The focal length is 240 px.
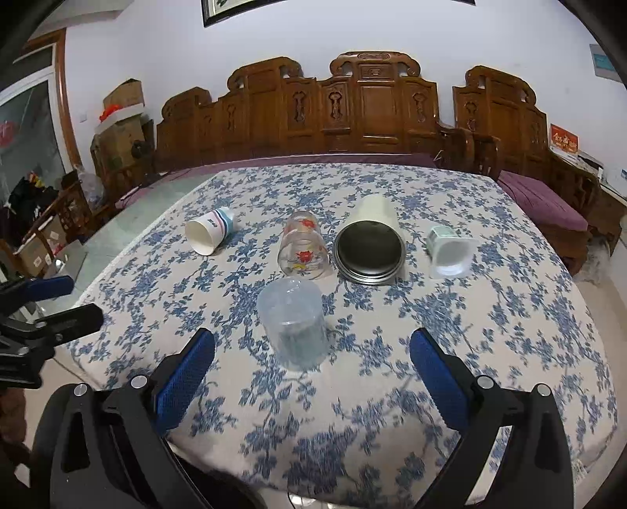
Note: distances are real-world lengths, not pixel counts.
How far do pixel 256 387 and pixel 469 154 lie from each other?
895 mm

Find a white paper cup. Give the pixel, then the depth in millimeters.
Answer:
[210, 235], 376 millimeters

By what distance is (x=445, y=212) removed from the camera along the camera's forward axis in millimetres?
445

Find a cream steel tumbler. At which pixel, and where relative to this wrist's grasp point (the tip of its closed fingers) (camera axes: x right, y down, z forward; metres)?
[370, 245], offset (0.077, -0.061, 0.184)

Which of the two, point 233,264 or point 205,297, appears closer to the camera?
point 205,297

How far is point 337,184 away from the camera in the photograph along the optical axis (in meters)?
0.59

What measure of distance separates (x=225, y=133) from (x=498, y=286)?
1723mm

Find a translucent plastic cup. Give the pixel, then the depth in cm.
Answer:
(294, 323), 18.2 cm

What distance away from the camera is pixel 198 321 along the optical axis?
28.9cm

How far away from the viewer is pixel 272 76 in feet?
3.83

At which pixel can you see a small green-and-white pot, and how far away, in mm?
(449,251), 286 mm

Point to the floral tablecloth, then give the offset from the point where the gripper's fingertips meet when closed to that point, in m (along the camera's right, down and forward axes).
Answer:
(490, 333), offset (0.211, 0.046, 0.092)

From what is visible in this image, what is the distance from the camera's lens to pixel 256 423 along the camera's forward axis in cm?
18.5

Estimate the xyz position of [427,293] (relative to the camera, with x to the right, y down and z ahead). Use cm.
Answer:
(14.9, 3.9, 28.6)

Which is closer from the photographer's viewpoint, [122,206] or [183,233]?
[183,233]

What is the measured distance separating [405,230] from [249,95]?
4.826 ft

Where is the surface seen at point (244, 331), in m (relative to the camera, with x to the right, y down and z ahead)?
(-0.081, 0.080, 0.272)

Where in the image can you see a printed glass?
(302, 249)

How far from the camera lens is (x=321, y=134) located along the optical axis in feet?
4.20

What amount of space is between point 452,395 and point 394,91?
1.48 m

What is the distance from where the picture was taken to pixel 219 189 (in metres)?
0.68

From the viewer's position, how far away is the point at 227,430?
0.585 feet

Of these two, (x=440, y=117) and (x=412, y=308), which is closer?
(x=412, y=308)
